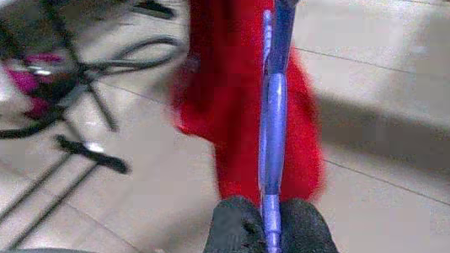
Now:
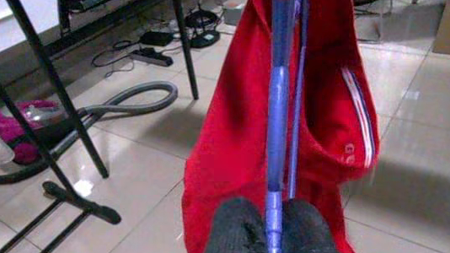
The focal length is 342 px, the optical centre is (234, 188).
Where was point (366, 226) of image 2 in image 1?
[361, 174]
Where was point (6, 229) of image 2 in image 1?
[23, 180]
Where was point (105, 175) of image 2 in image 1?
[113, 128]
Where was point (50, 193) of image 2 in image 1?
[63, 146]
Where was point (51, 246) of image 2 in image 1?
[67, 194]
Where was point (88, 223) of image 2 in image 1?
[99, 172]
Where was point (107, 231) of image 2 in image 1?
[117, 180]
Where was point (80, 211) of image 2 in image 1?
[91, 162]
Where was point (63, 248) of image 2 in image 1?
[78, 195]
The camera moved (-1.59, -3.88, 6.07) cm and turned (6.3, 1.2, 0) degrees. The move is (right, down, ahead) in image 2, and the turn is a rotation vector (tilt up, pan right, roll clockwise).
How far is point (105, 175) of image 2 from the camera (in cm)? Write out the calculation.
Same point in image 1: (113, 128)
Lens distortion: small
Without the rotation = (113, 128) rotated by (-6.3, -1.2, 0) degrees = (107, 166)
Disparity in y = 166 - 175 = -9 px, too small to triangulate
Depth ≈ 131.9 cm
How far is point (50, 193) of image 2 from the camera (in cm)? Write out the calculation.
Same point in image 1: (63, 146)
Lens distortion: small
Without the rotation = (63, 146) rotated by (-6.3, -1.2, 0) degrees = (55, 184)
Disparity in y = 184 - 193 = -9 px, too small to triangulate
Depth ≈ 128.9 cm
